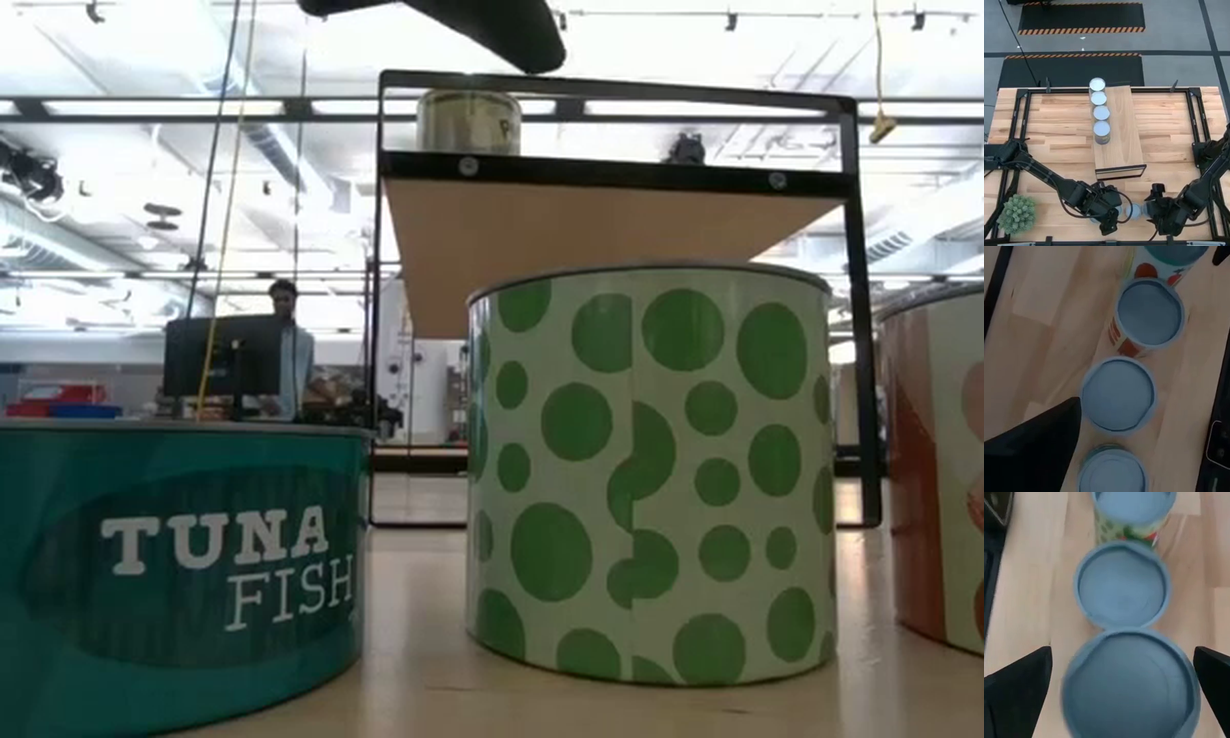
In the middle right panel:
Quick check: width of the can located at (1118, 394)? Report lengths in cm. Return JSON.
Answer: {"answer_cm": 6.3}
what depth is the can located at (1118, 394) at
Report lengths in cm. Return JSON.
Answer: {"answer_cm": 18.8}
